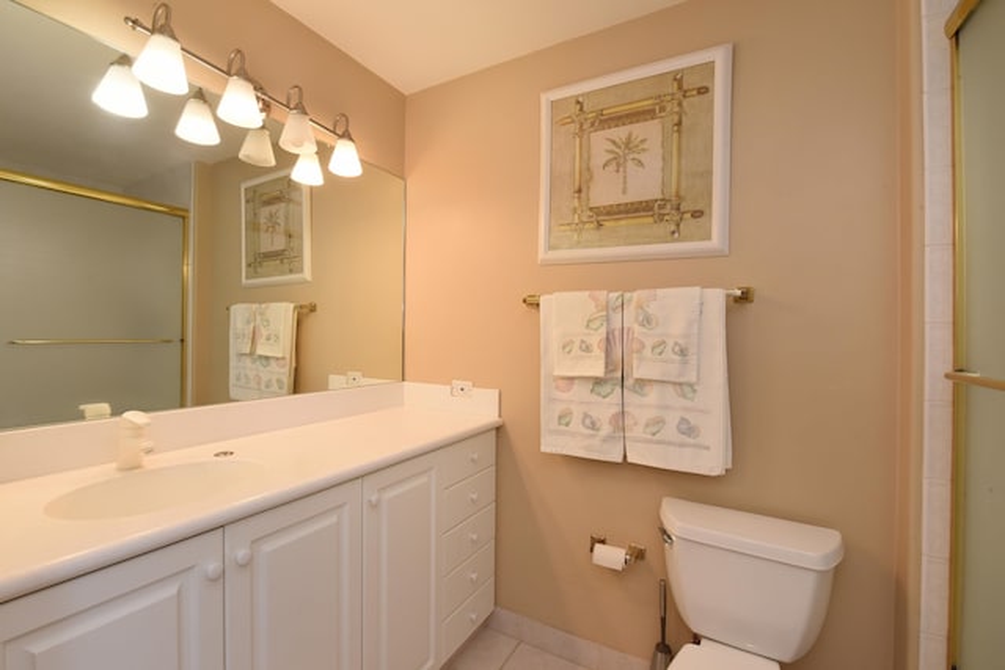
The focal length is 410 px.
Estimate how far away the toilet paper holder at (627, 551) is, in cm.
144.8
